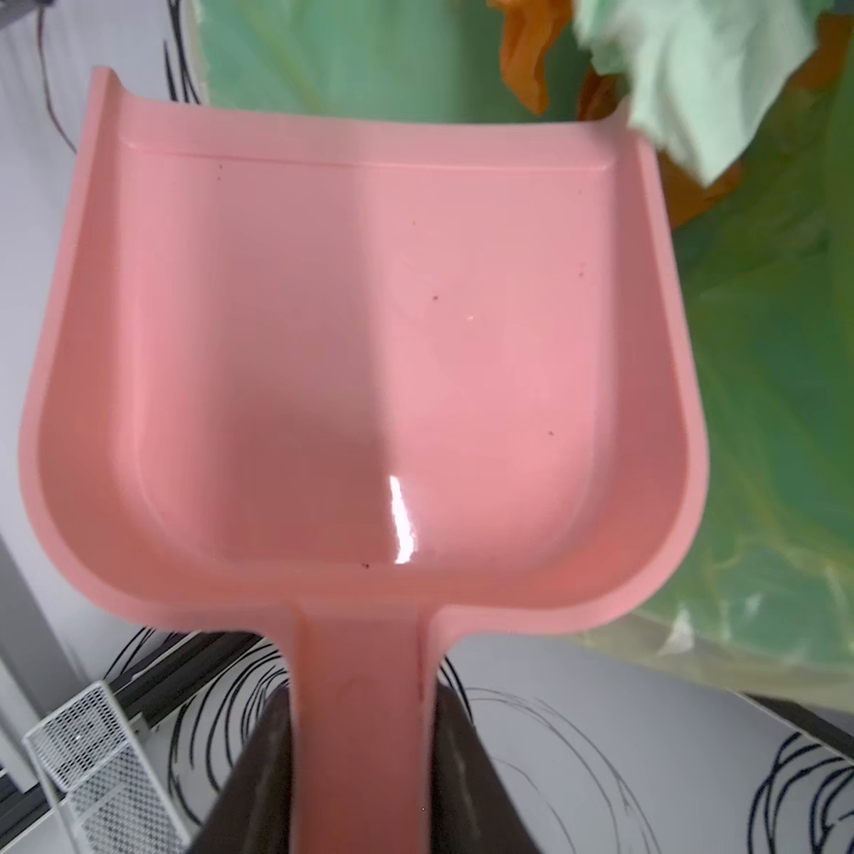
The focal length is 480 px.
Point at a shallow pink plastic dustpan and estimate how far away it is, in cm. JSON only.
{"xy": [354, 354], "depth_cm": 12.6}
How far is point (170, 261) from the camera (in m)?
0.13
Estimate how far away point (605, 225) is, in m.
0.13
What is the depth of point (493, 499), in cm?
12.0
